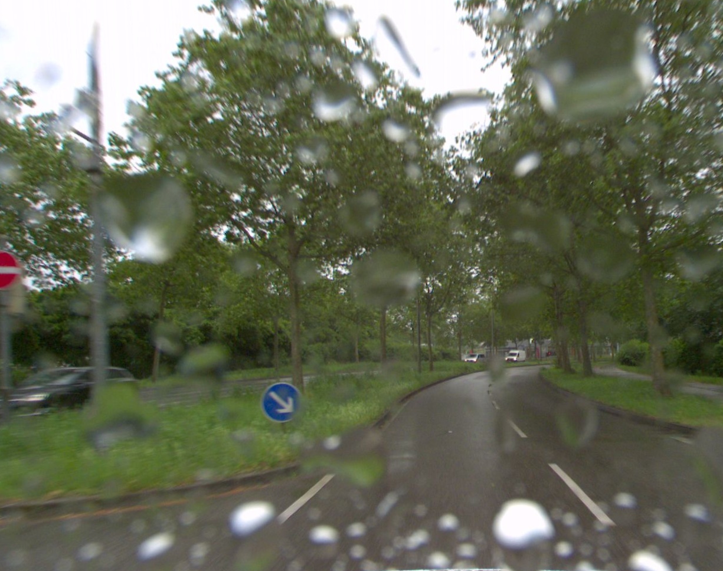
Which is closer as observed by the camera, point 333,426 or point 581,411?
point 333,426

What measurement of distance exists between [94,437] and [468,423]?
7477mm

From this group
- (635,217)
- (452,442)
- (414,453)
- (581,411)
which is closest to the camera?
(414,453)

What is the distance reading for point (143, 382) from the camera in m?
8.60

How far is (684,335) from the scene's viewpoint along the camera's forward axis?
3521cm

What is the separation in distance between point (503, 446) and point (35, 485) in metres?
6.41

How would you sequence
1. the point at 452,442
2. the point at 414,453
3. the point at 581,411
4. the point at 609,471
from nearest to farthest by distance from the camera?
the point at 609,471, the point at 414,453, the point at 452,442, the point at 581,411

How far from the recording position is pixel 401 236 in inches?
845

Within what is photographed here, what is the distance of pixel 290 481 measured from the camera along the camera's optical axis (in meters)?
7.02

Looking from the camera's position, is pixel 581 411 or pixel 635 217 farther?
pixel 635 217

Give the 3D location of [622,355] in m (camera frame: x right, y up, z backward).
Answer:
(30.71, -7.88, -62.36)

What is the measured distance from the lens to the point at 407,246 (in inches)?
812

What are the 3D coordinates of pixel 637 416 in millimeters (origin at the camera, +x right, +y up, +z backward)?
(6777, -3126, -12856)

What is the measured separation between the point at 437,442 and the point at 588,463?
3053 mm

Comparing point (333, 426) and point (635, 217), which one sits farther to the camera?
point (635, 217)

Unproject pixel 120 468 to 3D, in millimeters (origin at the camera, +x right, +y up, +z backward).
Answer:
(-2845, -2212, -7293)

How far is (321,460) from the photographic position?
27.8 ft

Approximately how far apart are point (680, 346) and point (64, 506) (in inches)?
1740

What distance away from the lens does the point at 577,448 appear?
8.70 m

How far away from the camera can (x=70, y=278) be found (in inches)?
402

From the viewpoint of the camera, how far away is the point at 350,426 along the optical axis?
1076cm

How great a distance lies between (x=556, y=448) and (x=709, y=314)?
32.6 meters

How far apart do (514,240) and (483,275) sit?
1103 centimetres
